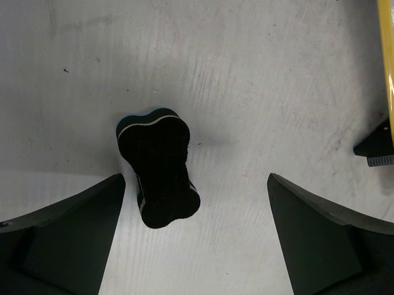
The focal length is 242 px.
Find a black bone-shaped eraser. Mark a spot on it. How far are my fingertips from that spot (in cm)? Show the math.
Where the fingertips would meet: pixel (195, 179), depth ≈ 14.9 cm
Black bone-shaped eraser: pixel (159, 168), depth ≈ 13.8 cm
Ahead = object depth − fingertip depth = 13.8 − 14.9 = -1.1 cm
Right of the fingertips ≈ -2.0 cm
Down from the fingertips ≈ -0.8 cm
Straight-line distance = √(ahead² + right² + down²) = √((-1.1)² + (-2.0)² + (-0.8)²) = 2.4 cm
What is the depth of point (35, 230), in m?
0.070
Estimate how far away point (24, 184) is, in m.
0.136
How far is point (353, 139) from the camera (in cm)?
21.4
